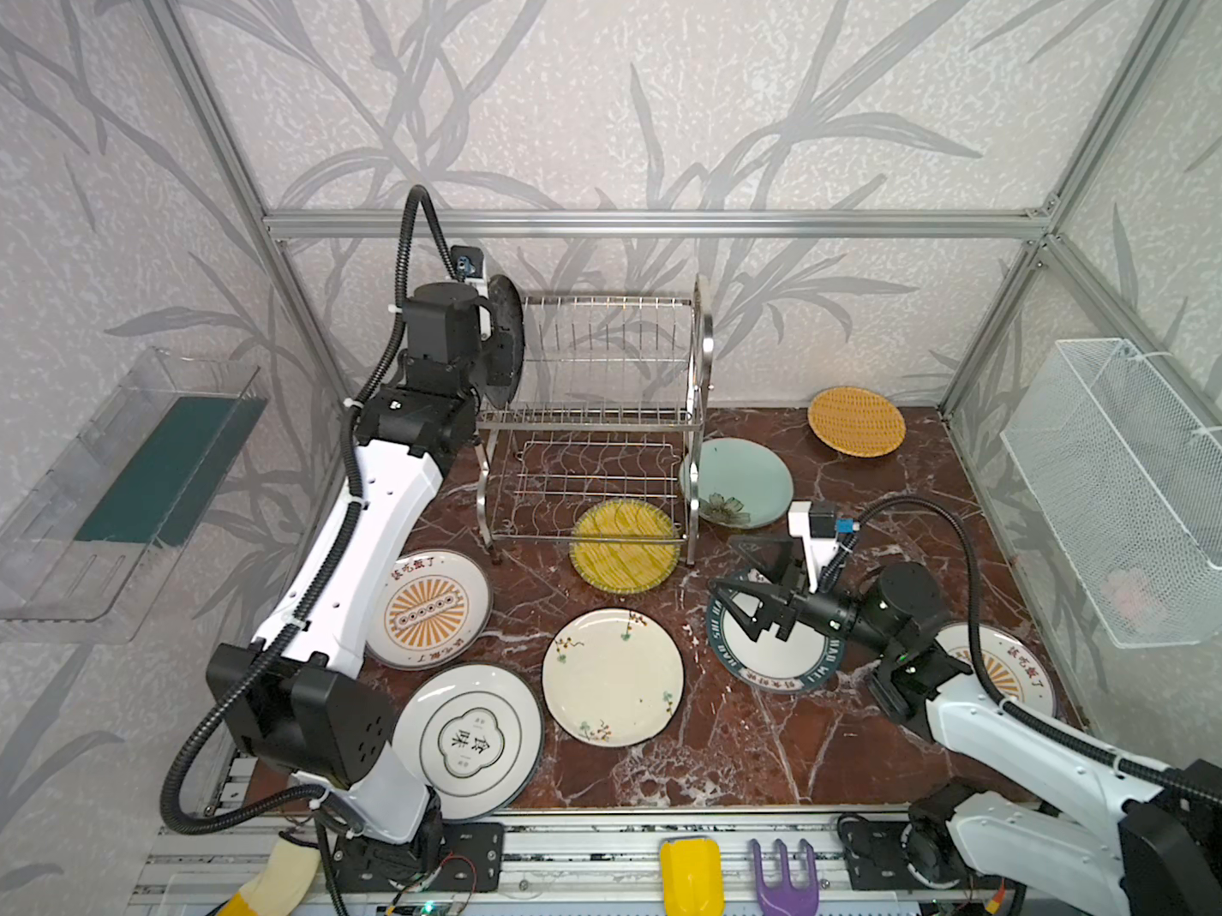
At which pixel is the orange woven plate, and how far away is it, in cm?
(859, 424), 121.3 cm
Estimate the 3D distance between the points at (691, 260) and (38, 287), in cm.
83.1
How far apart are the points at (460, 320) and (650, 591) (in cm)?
56.9
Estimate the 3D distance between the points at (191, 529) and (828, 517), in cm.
67.2
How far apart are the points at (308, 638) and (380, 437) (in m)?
0.168
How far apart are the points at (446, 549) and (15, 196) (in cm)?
64.5
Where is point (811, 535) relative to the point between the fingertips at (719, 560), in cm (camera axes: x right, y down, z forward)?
8.6, -3.8, -7.2
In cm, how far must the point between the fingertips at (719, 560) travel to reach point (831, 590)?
12.7
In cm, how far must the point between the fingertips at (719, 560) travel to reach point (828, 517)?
14.2
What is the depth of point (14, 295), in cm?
59.5
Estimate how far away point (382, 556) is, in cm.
49.0
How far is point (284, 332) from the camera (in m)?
1.073
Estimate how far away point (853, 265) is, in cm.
106.3
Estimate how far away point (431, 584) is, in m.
0.997
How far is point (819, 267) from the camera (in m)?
1.068
